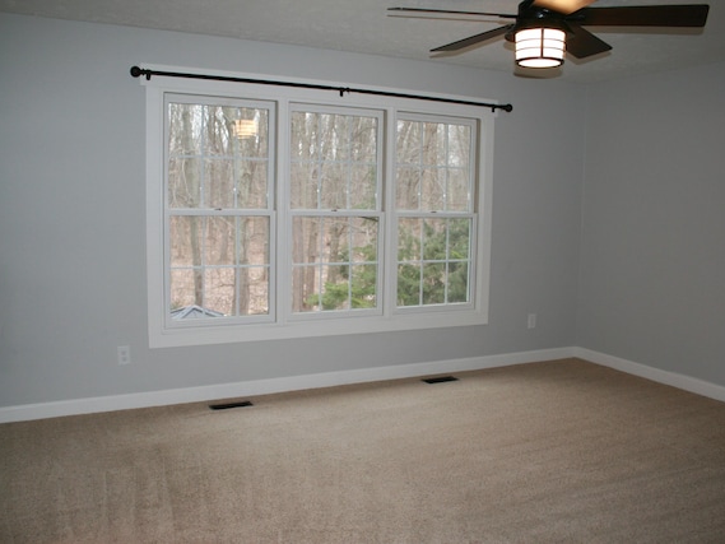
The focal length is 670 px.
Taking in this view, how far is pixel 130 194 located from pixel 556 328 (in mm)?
3703

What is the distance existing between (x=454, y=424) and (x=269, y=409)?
1.20 meters

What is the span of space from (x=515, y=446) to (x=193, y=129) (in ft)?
9.30

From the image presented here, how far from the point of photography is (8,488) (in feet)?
10.2

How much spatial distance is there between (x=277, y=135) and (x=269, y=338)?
1409mm

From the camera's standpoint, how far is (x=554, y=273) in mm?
5779

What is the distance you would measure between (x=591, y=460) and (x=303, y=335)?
2.12 m

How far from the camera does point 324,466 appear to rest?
3.45 m

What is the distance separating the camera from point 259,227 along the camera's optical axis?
4.66m

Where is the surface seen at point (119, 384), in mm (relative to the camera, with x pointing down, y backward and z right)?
(721, -4280, -1565)

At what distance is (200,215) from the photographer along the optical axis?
4.45m

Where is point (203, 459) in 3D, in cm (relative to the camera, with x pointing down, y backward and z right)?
(99, -351, -84)

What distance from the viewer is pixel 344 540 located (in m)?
2.70

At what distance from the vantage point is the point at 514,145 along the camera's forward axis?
5.46 metres

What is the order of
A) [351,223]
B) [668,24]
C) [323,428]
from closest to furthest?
[668,24]
[323,428]
[351,223]

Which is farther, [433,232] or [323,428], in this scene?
[433,232]

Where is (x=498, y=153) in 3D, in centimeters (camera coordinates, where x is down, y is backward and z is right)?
(-96, -539, 110)

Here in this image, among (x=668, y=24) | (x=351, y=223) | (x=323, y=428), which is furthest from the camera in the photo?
(x=351, y=223)

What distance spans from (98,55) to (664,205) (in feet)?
13.6

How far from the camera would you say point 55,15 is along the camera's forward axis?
12.6 ft

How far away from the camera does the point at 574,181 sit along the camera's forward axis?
5791mm

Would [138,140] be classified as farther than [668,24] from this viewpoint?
Yes

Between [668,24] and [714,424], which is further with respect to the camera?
[714,424]
